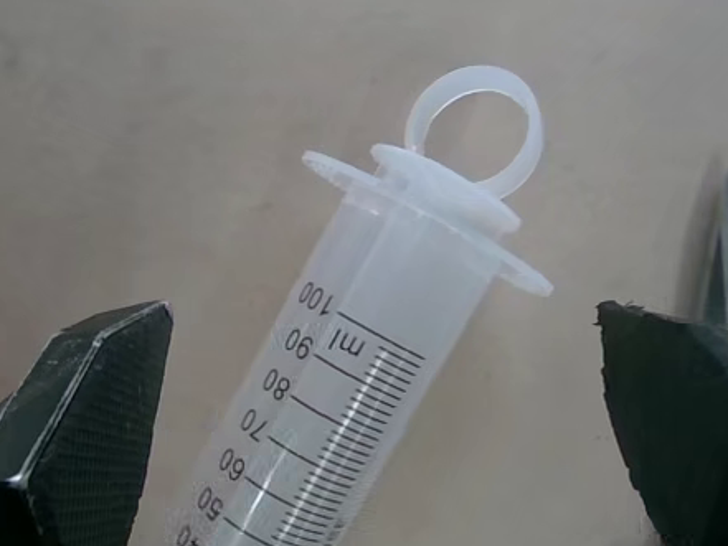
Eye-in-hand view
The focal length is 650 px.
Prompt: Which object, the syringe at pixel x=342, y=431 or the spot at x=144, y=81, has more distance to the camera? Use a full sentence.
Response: Comparing how far the syringe at pixel x=342, y=431 and the spot at x=144, y=81 are from the camera, the farther is the spot at x=144, y=81.

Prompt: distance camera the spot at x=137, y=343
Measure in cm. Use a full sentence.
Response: Relative to the camera, the spot at x=137, y=343 sits at a depth of 8.4 centimeters.

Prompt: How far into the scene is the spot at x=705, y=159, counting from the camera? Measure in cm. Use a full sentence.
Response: Relative to the camera, the spot at x=705, y=159 sits at a depth of 15.8 centimeters.

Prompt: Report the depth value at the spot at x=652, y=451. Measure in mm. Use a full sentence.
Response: In this image, the depth of the spot at x=652, y=451 is roughly 86 millimeters.

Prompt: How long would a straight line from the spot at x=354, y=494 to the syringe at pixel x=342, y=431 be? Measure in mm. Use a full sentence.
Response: A string stretched from the spot at x=354, y=494 to the syringe at pixel x=342, y=431 would measure 13 millimeters.

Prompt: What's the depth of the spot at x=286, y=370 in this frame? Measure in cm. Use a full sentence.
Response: The estimated depth of the spot at x=286, y=370 from the camera is 12.6 centimeters.

